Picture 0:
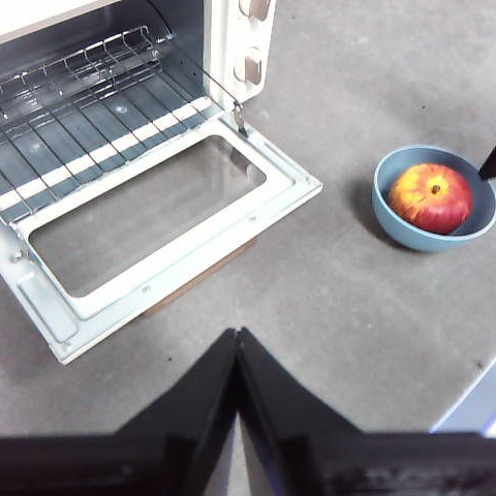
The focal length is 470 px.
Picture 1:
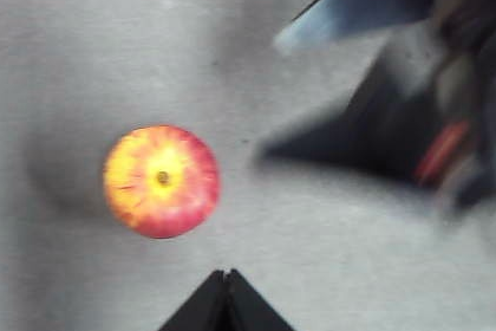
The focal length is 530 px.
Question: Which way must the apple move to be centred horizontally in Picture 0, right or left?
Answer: left

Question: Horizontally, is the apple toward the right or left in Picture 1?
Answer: left

